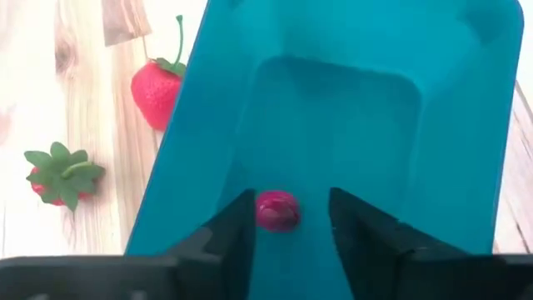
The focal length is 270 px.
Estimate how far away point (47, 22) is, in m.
0.22
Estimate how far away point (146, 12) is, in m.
0.21
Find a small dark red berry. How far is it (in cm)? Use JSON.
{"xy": [277, 211], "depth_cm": 14.6}
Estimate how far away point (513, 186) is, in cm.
15.0
